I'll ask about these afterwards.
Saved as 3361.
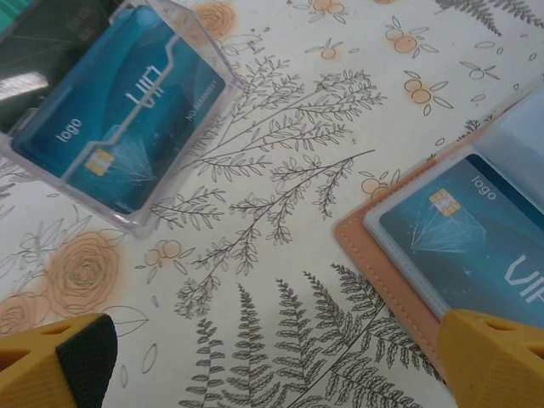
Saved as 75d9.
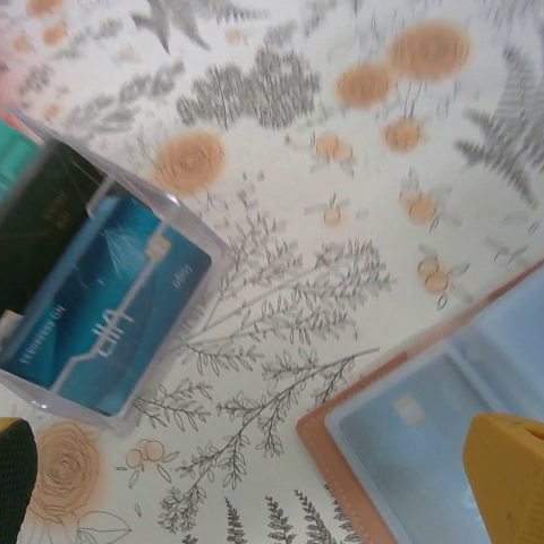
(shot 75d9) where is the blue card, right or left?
Left
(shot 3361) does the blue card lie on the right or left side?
Right
